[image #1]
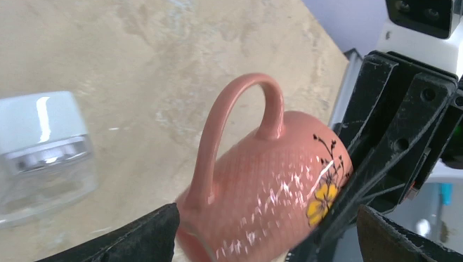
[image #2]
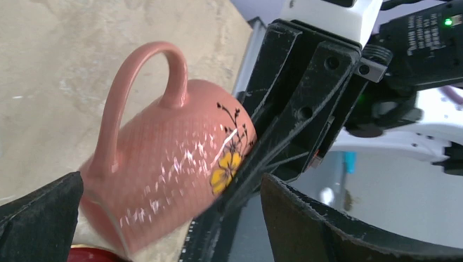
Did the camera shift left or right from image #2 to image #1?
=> left
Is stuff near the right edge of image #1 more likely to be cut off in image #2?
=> no
